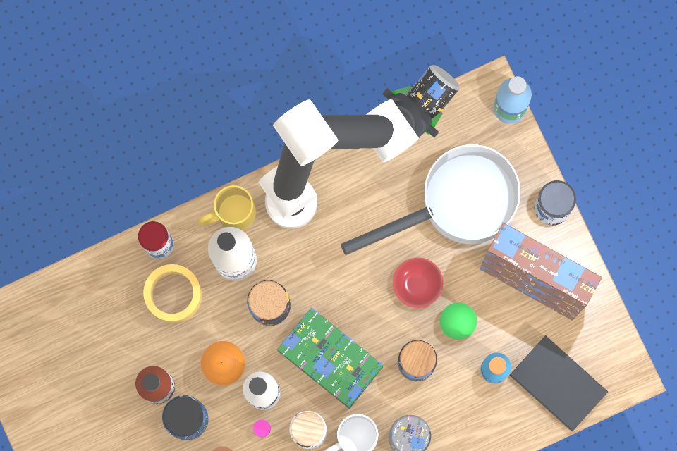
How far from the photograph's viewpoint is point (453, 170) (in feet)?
14.733

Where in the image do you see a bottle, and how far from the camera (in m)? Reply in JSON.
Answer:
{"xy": [155, 385], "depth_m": 4.316}

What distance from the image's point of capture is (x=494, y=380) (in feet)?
14.330

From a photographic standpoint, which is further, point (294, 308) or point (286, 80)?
point (286, 80)

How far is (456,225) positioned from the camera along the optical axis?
4.479m

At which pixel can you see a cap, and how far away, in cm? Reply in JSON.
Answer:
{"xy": [261, 428], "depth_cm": 442.0}

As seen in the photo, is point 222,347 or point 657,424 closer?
point 222,347

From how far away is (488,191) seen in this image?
4485mm

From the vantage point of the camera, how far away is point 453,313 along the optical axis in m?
4.400

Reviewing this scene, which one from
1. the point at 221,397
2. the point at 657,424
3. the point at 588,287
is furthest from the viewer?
the point at 657,424

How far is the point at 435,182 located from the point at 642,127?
80.9cm

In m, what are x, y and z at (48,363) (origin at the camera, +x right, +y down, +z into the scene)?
(-0.521, 0.247, 4.462)

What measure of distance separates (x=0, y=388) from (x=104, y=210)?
0.765 metres

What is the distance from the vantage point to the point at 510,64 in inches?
203.38

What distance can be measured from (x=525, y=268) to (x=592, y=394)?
1.194 ft

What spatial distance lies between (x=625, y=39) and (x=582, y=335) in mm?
936

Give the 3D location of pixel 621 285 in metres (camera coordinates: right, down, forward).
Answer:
(0.581, 0.122, 5.108)

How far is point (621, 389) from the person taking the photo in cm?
444.3

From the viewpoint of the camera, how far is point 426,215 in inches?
172.83
